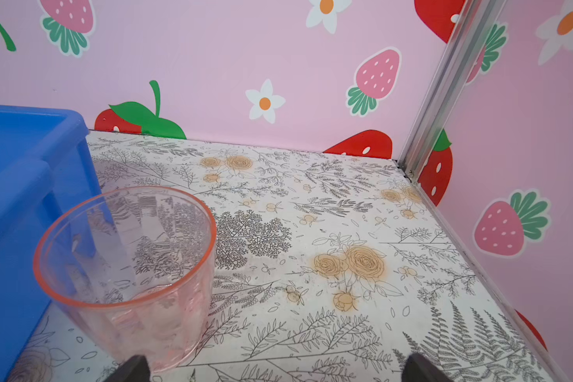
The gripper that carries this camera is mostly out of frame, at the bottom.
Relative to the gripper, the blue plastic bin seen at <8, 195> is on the left.
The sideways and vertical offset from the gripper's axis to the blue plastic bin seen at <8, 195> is 5.4 inches to the left and 1.5 inches up.
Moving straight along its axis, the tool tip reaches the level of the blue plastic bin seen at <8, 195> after 2.6 inches.
